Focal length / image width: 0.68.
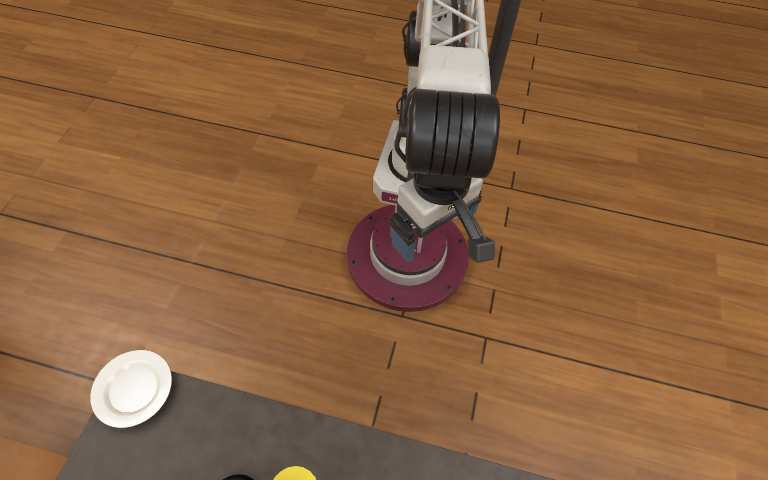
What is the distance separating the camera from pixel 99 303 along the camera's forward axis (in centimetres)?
229.1

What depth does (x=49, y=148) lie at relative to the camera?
275.9 cm

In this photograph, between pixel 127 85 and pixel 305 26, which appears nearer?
pixel 127 85

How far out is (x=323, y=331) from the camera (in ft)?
7.372

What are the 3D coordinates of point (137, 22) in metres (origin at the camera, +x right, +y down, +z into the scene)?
(-1.568, -1.383, 3.341)

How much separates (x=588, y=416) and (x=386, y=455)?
114.3 centimetres

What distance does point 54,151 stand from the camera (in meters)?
2.749

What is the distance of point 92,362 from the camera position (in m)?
2.149

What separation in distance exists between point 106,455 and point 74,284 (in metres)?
1.317

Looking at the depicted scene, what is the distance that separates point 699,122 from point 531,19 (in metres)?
1.232

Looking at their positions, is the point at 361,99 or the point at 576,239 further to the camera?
the point at 361,99

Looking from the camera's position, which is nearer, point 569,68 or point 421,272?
point 421,272

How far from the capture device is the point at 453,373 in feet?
7.095

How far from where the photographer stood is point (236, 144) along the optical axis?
9.209 ft

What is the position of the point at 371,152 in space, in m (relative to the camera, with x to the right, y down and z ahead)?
(-0.067, -0.467, 2.801)

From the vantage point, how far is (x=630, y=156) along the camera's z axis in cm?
283.2

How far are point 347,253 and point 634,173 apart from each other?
158.5cm

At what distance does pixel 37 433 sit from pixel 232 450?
1.202 meters

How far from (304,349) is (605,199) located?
1670mm

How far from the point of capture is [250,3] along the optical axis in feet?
11.411

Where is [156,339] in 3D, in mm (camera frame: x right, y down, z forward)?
(-957, 418, 2209)

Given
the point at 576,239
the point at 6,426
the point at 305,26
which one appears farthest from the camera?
the point at 305,26

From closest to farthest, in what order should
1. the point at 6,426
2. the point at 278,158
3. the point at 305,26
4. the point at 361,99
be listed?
the point at 6,426 → the point at 278,158 → the point at 361,99 → the point at 305,26
